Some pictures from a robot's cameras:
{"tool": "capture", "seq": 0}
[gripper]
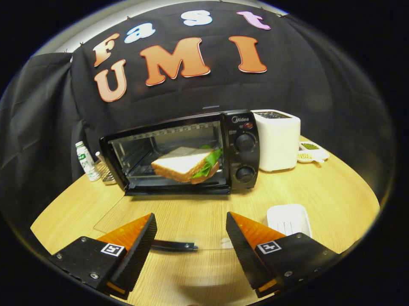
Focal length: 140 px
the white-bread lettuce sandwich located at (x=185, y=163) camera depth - 0.24 meters
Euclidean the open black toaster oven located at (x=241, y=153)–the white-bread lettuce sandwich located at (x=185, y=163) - 0.10 meters
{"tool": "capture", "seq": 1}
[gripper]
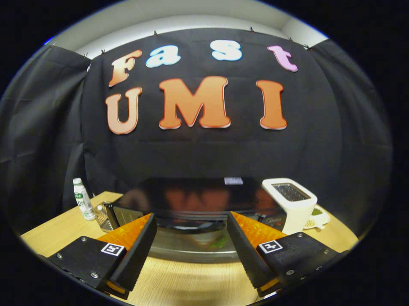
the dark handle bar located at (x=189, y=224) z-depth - 0.17 meters
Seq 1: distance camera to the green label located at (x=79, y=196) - 0.30 meters
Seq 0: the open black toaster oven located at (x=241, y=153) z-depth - 0.24 meters
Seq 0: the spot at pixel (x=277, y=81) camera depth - 0.57 meters
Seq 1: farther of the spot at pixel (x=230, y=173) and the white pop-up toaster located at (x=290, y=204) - the spot at pixel (x=230, y=173)
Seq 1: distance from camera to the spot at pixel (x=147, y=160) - 0.68 meters
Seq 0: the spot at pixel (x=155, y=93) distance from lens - 0.65 meters
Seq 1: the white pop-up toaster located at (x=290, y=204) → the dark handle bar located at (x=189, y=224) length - 0.23 meters
